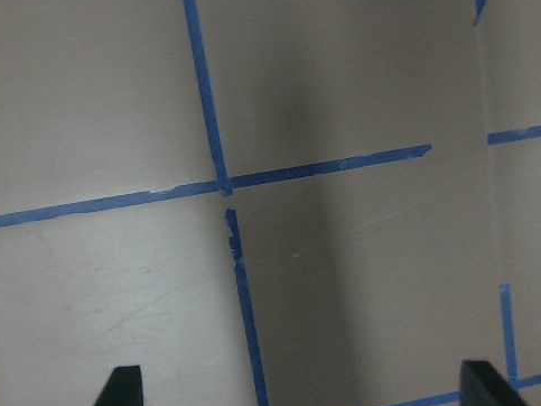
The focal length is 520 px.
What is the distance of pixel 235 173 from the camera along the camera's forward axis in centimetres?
45.5

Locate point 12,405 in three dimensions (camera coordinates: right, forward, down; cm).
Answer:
(-23.5, 47.4, 18.5)

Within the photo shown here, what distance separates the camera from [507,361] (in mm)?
511

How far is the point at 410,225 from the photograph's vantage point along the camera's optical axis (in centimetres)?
47.7

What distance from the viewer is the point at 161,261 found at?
0.463 m

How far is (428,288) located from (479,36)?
0.759 feet

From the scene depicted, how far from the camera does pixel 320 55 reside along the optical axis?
44.3 centimetres

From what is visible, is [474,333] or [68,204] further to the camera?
[474,333]

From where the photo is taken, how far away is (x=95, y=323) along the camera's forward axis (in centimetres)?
46.8

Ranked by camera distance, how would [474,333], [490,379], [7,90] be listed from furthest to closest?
[474,333]
[7,90]
[490,379]

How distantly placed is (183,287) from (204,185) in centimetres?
9.5

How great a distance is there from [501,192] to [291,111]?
0.207 meters

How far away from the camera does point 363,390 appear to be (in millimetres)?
502

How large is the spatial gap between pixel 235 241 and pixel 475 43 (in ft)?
0.899

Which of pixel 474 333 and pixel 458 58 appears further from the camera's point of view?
pixel 474 333

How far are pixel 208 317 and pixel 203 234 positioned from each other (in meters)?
0.078

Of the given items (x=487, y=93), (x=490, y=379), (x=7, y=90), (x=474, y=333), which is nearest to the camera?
(x=490, y=379)

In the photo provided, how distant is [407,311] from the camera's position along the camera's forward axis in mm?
492

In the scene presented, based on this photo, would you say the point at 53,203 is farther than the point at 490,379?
Yes

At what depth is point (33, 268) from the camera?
454 millimetres

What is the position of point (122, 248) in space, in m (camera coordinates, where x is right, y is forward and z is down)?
(-0.131, 0.458, 0.040)

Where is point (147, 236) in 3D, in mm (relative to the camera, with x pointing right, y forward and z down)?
(-109, 458, 29)

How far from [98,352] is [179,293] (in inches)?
3.65
